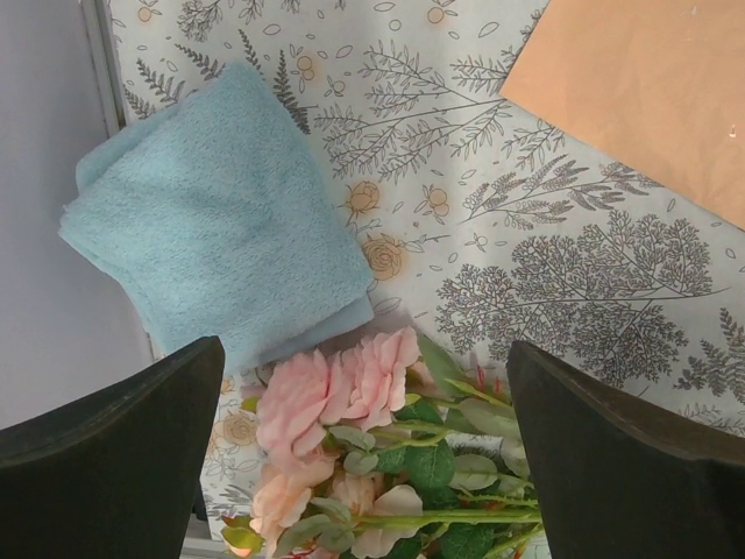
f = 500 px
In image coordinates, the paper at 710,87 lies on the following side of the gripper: right.
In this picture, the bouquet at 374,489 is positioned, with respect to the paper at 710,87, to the left.
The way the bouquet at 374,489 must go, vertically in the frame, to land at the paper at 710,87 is up.
